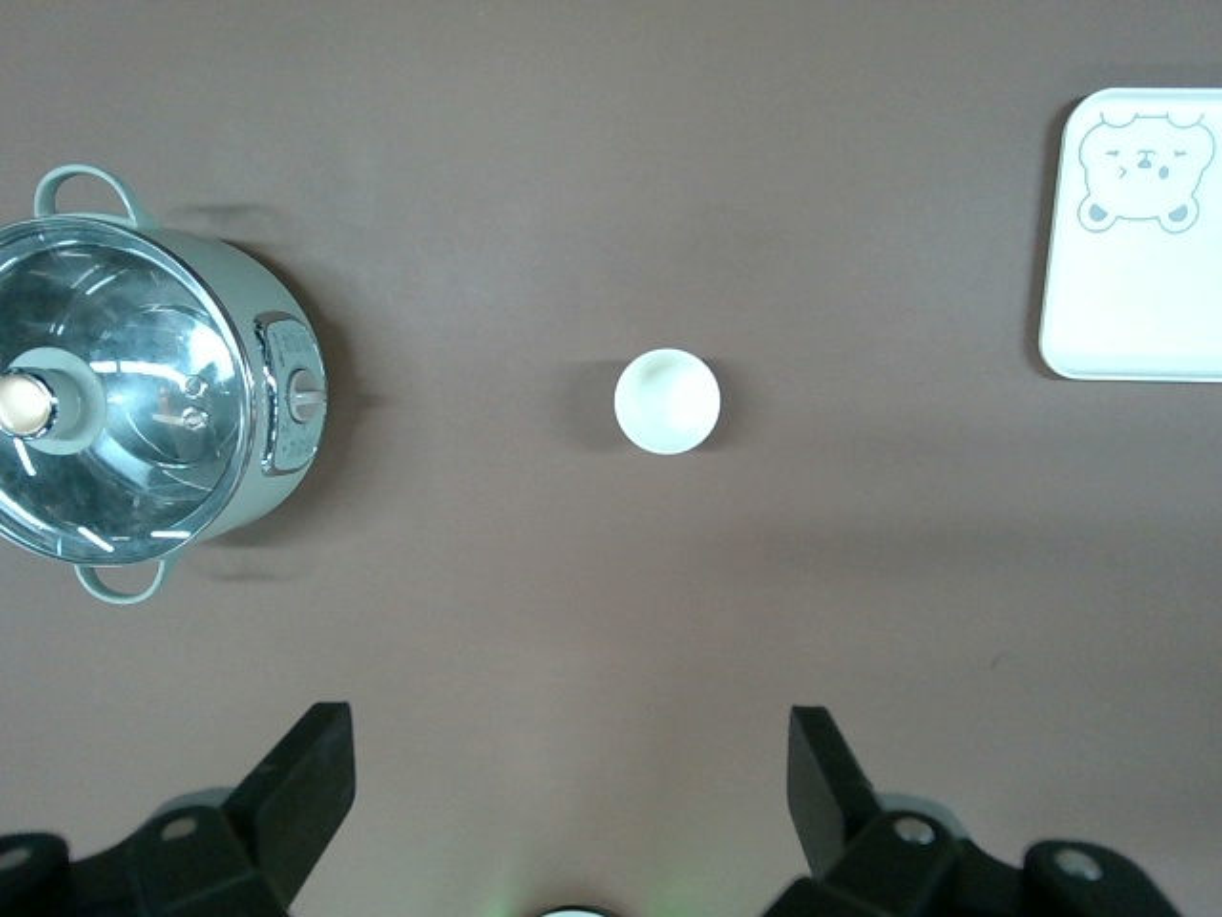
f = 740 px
Before the grasp: does the white cup located at [669, 396] fit within a 0.2 metres grip aperture?
A. Yes B. No
Answer: A. Yes
For this image, determine the depth of the white cup located at [669, 396].
A. 0.341 metres B. 0.576 metres
Answer: B. 0.576 metres
